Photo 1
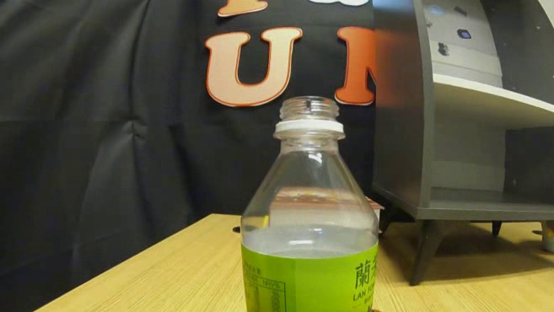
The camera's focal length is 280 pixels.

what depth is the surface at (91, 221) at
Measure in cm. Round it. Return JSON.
{"value_cm": 61}
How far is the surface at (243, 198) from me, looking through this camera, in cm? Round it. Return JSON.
{"value_cm": 83}
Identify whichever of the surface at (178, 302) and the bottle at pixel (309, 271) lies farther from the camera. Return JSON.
{"value": "surface at (178, 302)"}
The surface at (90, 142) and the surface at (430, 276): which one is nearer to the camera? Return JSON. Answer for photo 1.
{"value": "surface at (430, 276)"}
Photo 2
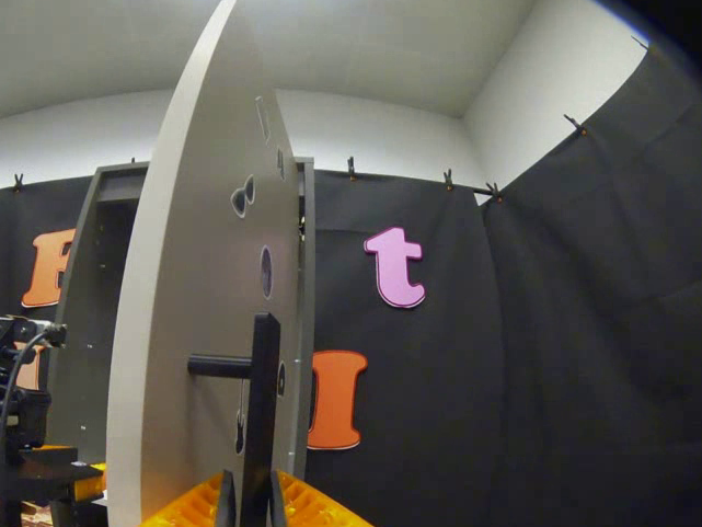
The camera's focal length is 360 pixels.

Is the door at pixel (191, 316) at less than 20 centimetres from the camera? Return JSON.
{"value": true}
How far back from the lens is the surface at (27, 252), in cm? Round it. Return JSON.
{"value_cm": 46}
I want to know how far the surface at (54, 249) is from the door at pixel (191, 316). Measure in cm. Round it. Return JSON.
{"value_cm": 59}
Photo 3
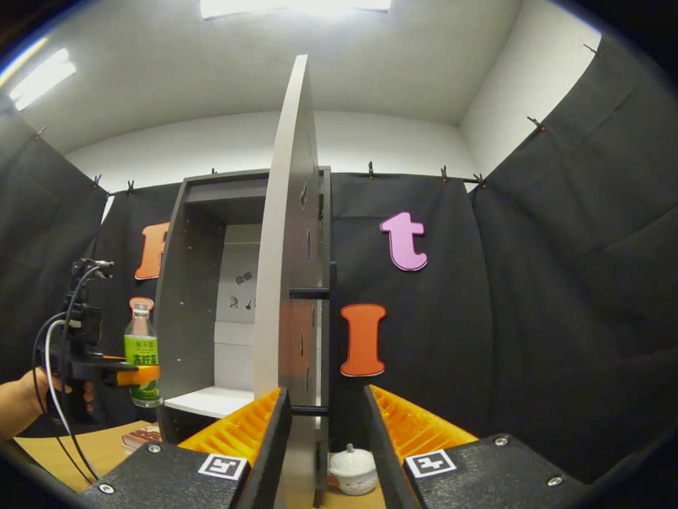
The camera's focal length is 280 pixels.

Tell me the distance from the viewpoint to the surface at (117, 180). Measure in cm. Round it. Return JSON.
{"value_cm": 136}
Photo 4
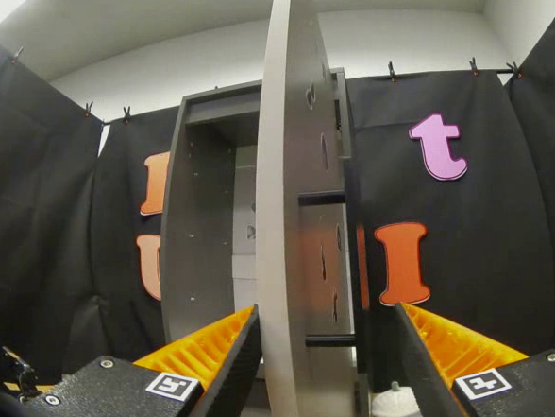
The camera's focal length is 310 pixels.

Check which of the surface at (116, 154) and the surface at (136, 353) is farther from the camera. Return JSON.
{"value": "surface at (116, 154)"}
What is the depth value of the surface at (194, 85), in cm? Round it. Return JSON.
{"value_cm": 153}
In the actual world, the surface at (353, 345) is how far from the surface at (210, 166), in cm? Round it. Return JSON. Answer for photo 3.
{"value_cm": 145}
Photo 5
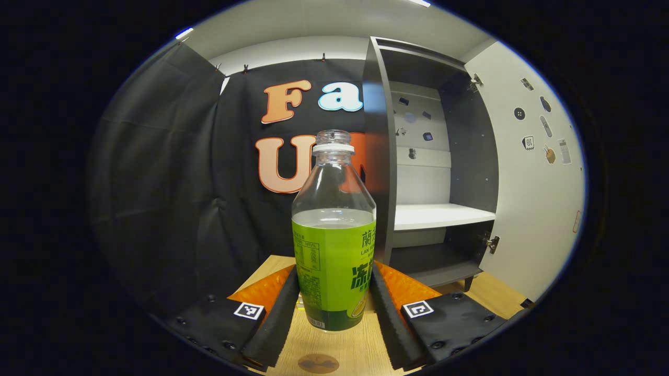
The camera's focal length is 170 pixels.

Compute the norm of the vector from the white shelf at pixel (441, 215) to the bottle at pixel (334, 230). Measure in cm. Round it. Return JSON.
{"value_cm": 38}
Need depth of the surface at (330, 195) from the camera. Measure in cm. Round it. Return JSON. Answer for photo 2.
{"value_cm": 70}
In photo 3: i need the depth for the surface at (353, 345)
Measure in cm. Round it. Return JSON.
{"value_cm": 55}
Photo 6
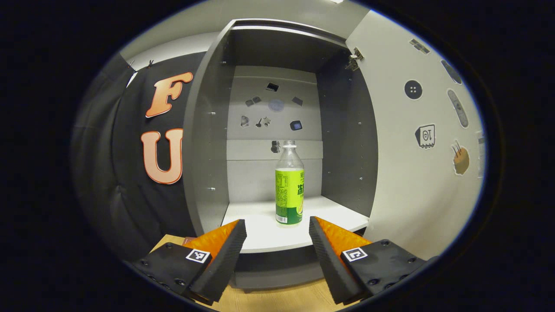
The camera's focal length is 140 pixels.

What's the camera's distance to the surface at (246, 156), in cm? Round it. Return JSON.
{"value_cm": 45}
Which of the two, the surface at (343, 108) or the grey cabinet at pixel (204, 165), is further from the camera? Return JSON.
{"value": "surface at (343, 108)"}
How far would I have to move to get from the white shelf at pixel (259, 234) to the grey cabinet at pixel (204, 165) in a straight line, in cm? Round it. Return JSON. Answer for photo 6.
{"value_cm": 18}
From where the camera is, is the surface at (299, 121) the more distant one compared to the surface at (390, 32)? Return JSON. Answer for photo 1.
{"value": false}
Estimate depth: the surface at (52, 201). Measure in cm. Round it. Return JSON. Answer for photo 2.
{"value_cm": 51}
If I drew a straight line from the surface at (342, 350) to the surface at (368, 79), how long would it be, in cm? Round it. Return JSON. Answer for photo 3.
{"value_cm": 182}
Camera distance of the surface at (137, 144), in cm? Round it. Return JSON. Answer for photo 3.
{"value_cm": 151}
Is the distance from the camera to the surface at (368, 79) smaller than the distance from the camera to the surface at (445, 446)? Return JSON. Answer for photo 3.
{"value": false}
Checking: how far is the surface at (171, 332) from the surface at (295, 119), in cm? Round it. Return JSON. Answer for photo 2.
{"value_cm": 172}
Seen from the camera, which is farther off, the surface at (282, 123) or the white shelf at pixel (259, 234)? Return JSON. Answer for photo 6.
{"value": "surface at (282, 123)"}
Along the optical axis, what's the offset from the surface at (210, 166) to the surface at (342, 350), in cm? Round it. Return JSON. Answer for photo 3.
{"value_cm": -87}
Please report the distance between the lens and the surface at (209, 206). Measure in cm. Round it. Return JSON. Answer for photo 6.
{"value_cm": 21}
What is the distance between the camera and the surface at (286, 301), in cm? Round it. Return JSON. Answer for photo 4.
{"value_cm": 13}
